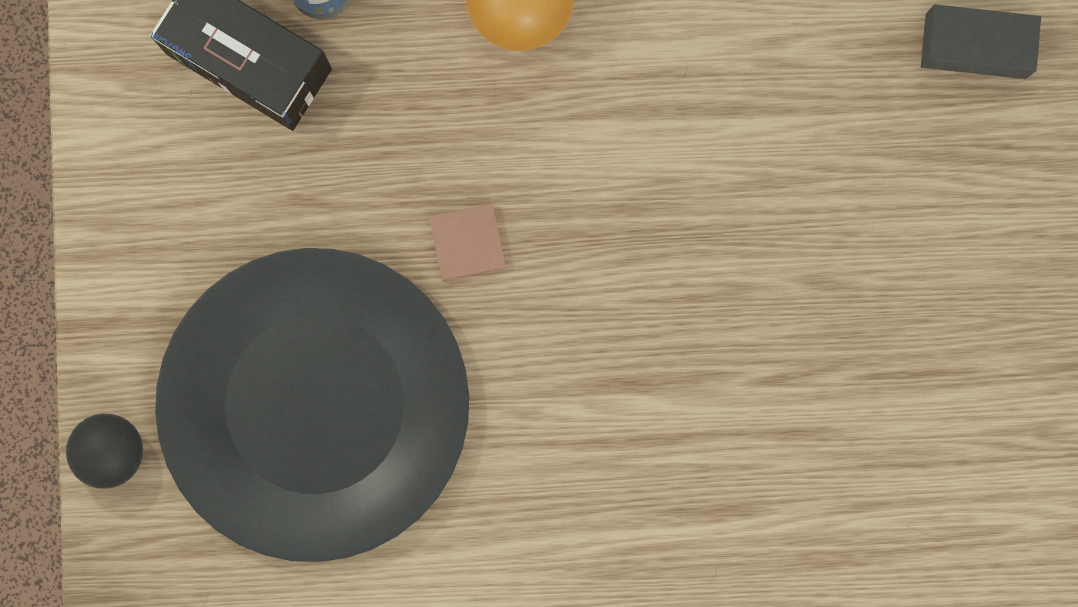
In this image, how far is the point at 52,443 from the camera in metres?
2.268

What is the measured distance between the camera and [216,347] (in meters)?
1.335

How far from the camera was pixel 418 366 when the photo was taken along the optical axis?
1334 millimetres

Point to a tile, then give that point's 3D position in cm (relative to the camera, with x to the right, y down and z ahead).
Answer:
(467, 242), at (-5.5, -4.7, 134.4)

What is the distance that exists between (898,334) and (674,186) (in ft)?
0.683

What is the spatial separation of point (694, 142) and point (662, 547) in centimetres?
31.6

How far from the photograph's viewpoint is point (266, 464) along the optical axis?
1.333 m

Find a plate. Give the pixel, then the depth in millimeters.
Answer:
[312, 404], 1337 millimeters

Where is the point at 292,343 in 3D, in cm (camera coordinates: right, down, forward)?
(-19.0, 3.1, 134.1)

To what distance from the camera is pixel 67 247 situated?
1.351m

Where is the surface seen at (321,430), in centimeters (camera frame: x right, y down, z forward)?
(-16.7, 9.7, 133.5)

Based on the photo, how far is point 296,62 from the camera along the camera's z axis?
4.268ft

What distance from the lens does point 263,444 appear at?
52.53 inches

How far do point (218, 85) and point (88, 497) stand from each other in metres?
0.334

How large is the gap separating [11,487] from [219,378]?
1042 millimetres

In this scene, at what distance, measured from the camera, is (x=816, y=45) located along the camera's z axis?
1.368m
